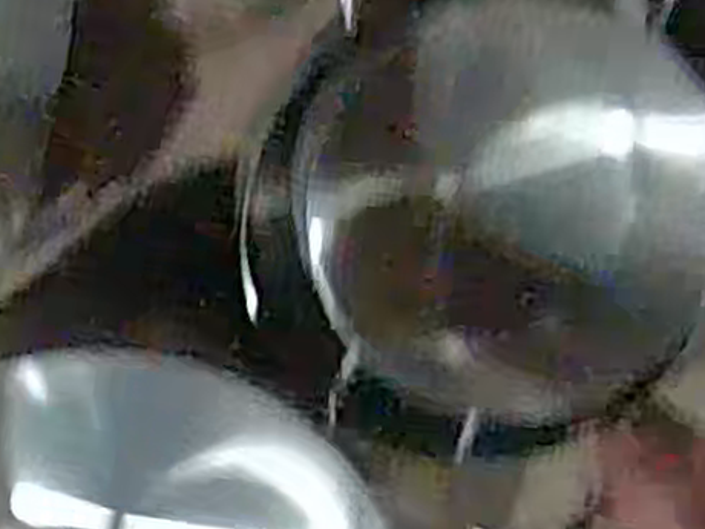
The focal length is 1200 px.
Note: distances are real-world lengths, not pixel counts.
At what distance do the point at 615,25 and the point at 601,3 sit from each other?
0.047 feet

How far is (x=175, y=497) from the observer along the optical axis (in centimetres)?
76.3

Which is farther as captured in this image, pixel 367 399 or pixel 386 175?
pixel 386 175

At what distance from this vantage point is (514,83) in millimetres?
686

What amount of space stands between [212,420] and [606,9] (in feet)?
1.124

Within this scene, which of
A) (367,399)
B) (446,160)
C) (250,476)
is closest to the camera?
(367,399)

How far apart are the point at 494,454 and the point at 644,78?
226 mm

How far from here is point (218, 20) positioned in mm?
703

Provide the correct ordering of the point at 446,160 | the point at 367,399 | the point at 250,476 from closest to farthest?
1. the point at 367,399
2. the point at 446,160
3. the point at 250,476

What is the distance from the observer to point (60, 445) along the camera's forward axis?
0.747 m

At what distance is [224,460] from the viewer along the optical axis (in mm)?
765

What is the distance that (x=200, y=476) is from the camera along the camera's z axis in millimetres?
765

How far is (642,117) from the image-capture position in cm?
68.8

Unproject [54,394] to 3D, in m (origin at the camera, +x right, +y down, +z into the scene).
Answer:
(-0.186, 0.082, 0.745)

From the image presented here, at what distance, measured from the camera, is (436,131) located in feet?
2.264

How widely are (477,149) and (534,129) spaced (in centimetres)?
3.4

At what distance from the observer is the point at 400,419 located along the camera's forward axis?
0.634m

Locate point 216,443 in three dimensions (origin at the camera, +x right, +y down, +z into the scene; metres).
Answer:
(-0.086, 0.113, 0.764)

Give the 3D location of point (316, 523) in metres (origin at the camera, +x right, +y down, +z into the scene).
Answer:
(-0.023, 0.162, 0.766)

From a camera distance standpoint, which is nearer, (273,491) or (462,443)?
(462,443)

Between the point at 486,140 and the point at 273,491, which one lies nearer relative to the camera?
the point at 486,140

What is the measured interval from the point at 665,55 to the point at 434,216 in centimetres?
15.6
